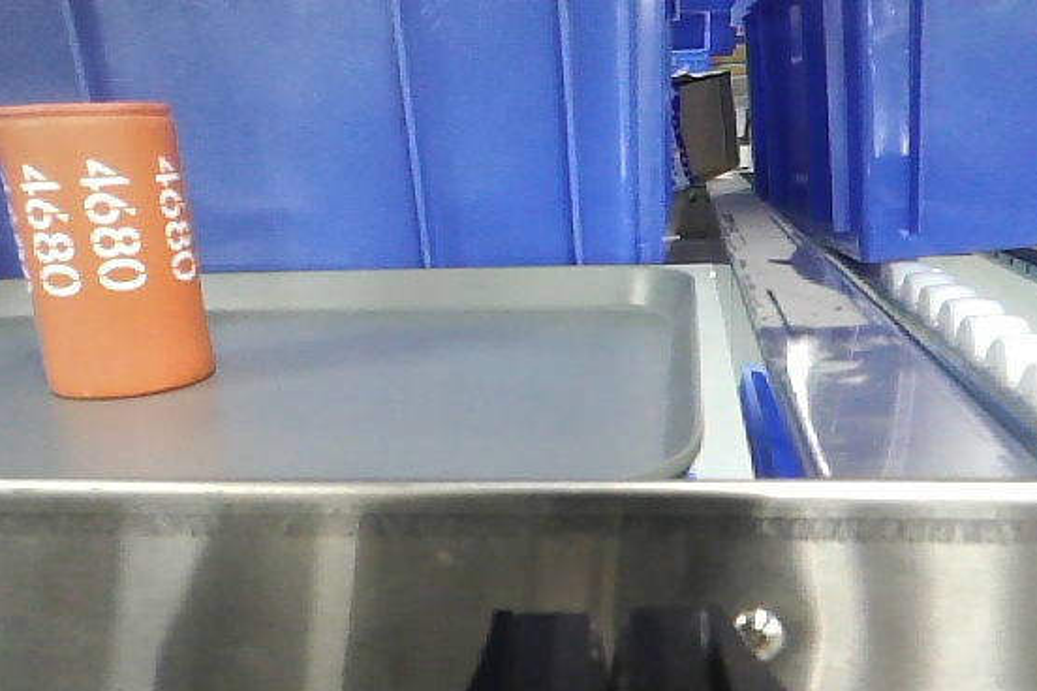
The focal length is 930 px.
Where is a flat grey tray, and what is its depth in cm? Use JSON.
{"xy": [470, 376], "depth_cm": 30.3}
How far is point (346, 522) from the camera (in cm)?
16.2
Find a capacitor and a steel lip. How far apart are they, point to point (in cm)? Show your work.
Capacitor: at (109, 250), depth ~ 26.1 cm
Steel lip: at (282, 641), depth ~ 17.1 cm
Offset across the image ~ 11.8 cm
Depth offset = 26.1 - 17.1 = 9.0 cm
Straight-line distance = sqrt(offset across the image**2 + depth offset**2) = sqrt(11.8**2 + 9.0**2) = 14.8 cm
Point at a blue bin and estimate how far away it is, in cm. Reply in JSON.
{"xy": [975, 113], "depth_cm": 47.8}
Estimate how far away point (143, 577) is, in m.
0.171
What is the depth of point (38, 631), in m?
0.174
